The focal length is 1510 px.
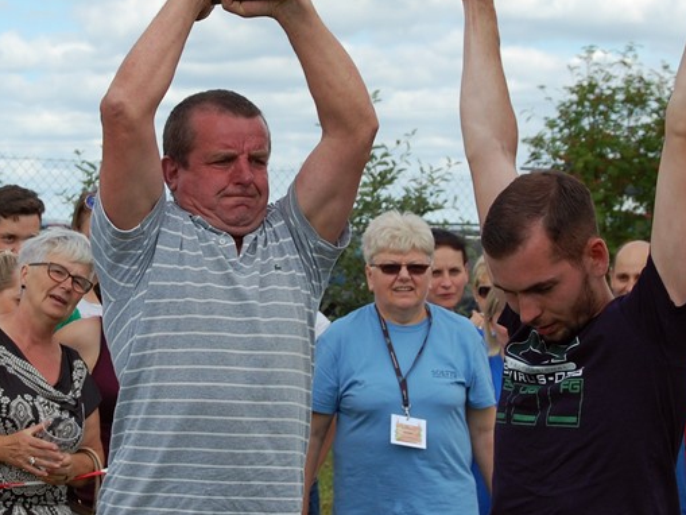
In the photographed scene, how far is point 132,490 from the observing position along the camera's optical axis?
3.53 meters

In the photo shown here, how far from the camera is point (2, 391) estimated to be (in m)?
5.04

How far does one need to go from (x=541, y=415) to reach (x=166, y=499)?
88cm

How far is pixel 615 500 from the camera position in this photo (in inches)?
128

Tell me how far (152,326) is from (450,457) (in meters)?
2.98

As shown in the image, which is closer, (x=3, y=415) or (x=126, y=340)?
(x=126, y=340)

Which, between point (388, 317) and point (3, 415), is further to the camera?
point (388, 317)

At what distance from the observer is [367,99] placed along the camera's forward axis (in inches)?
152

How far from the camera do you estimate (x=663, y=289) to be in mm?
3225

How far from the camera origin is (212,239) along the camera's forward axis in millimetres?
3676

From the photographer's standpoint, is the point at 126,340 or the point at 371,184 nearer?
the point at 126,340

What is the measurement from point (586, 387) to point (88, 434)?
2672 mm

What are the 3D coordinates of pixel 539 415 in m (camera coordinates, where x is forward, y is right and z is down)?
(3.38, 0.43, 0.35)

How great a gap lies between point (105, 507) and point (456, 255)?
4.13 metres

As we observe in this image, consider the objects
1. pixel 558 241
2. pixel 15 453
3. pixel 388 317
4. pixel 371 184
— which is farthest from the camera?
pixel 371 184

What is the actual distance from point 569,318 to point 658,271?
238mm

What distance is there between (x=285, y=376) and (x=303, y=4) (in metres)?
0.97

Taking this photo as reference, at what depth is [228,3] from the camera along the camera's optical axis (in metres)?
3.81

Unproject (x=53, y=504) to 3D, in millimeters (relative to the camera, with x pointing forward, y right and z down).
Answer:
(5087, -980, 837)

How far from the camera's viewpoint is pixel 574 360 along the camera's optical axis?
3.34 m

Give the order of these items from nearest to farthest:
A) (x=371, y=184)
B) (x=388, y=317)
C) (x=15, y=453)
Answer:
1. (x=15, y=453)
2. (x=388, y=317)
3. (x=371, y=184)

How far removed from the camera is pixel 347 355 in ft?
21.0

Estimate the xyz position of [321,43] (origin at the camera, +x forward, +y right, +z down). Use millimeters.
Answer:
(3866, -55, -549)
